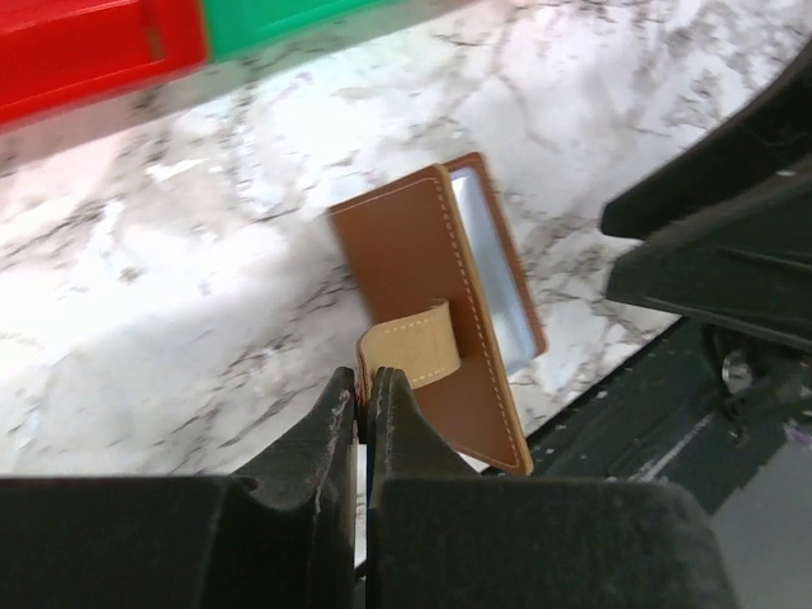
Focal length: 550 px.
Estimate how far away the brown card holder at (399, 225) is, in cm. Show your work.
Physical span: about 10.1 cm
Edge pixels: (399, 179), (484, 461)
Span in pixels = sqrt((484 - 399)^2 + (461 - 179)^2) = 295 px
Depth = focal length * physical span / span in pixels = 550 * 10.1 / 295 = 18.8 cm
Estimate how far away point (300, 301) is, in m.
0.221
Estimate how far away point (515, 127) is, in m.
0.278
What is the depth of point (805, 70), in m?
0.190
